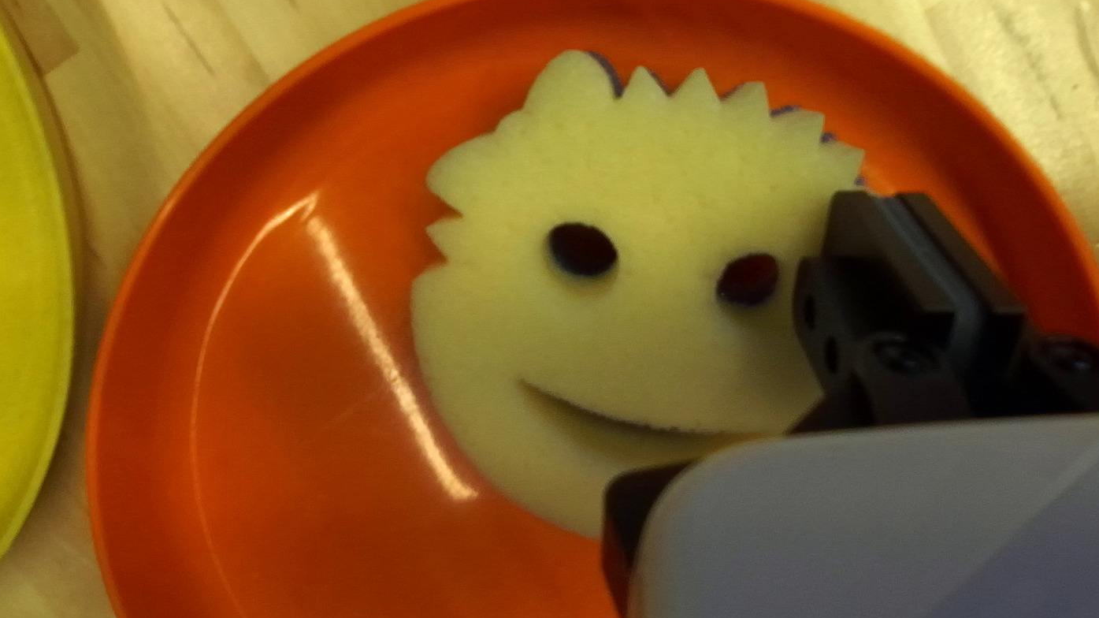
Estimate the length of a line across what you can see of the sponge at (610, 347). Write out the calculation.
True size ≈ 9.9 cm
Edges: (574, 530), (663, 86)
Apparent size = sqrt((663 - 574)^2 + (530 - 86)^2) = 453 px
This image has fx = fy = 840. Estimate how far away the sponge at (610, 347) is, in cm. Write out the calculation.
Distance from the camera = focal length * true size / apparent size = 840 * 9.9 / 453 = 18.4 cm
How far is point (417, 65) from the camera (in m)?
0.195
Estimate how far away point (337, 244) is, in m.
0.213
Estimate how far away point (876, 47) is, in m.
0.178
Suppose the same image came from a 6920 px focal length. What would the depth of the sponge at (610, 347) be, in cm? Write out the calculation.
Distance from the camera = focal length * true size / apparent size = 6920 * 9.9 / 453 = 151.2 cm
